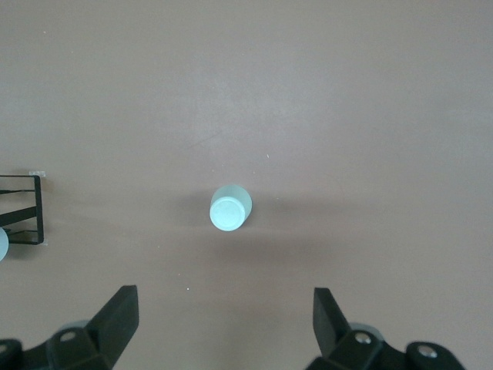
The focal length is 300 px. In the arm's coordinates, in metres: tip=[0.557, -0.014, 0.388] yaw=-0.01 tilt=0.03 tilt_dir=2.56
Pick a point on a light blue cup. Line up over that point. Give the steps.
Light blue cup: pixel (232, 200)
Spot straight below the gripper: (245, 202)
Error right in the image ~ -0.020 m
Error up in the image ~ 0.007 m
Image right, in the arm's axes = (cos(yaw), sin(yaw)) = (cos(-0.01), sin(-0.01)) = (1.000, -0.010)
Image up, in the arm's axes = (-sin(yaw), cos(yaw)) = (0.010, 1.000)
Move = error right * image right + error up * image up = -0.020 * (1.000, -0.010) + 0.007 * (0.010, 1.000) = (-0.020, 0.007) m
Target = tip + move = (0.557, -0.014) + (-0.020, 0.007) = (0.537, -0.007) m
Length of the move = sqrt((-0.020)**2 + 0.007**2) = 0.021 m
Lined up before moving (within 0.02 m)? 0.021 >= 0.02, so no
